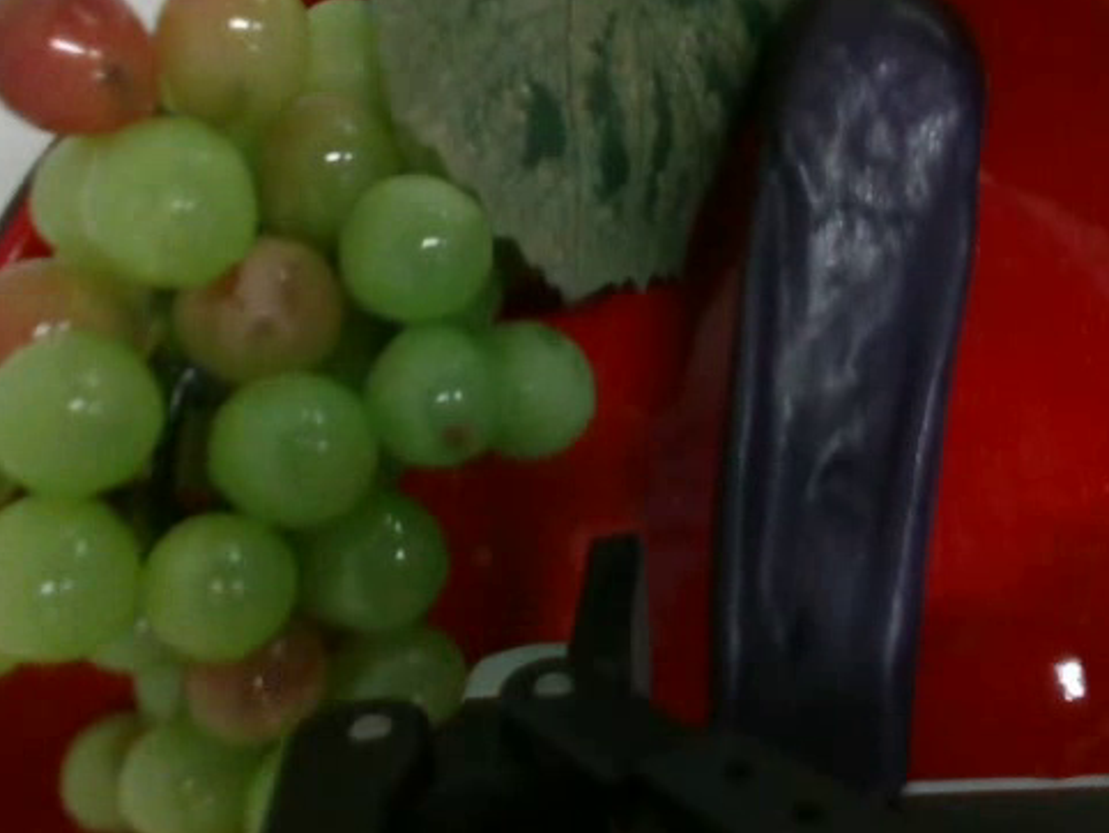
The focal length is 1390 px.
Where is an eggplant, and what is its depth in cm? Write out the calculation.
Position in the image: (863, 233)
Endpoints: (734, 367), (949, 394)
Size in pixels = √((949 - 734)² + (394 - 367)²) = 217 px
True size ≈ 3.2 cm
Depth = focal length × true size / size in pixels = 1390 × 3.2 / 217 = 20.5 cm
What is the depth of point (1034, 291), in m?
0.243
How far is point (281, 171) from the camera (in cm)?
19.1
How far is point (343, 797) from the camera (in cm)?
11.8
